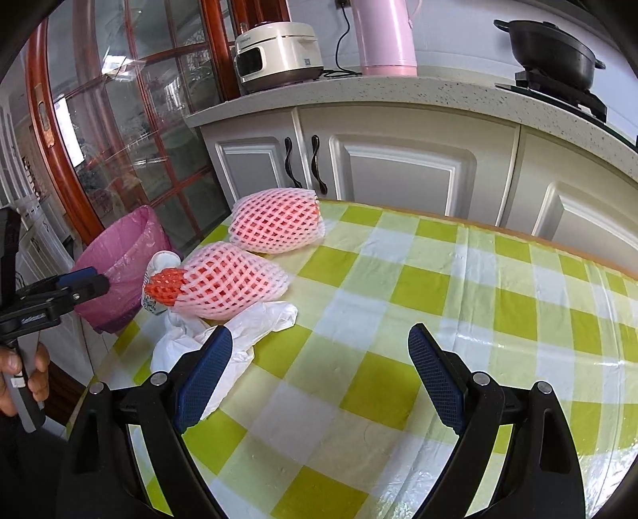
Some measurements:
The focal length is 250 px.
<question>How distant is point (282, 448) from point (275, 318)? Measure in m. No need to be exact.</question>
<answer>Roughly 0.12 metres in a straight line.</answer>
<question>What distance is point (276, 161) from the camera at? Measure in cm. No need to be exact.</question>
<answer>Estimated at 52 centimetres.</answer>
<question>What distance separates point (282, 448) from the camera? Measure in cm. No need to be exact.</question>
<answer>16 centimetres, roughly.</answer>
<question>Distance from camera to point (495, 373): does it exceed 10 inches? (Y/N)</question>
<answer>N</answer>
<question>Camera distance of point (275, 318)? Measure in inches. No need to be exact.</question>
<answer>Close to 8 inches.</answer>
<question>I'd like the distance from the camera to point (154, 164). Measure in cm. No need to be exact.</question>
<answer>Approximately 63 centimetres.</answer>
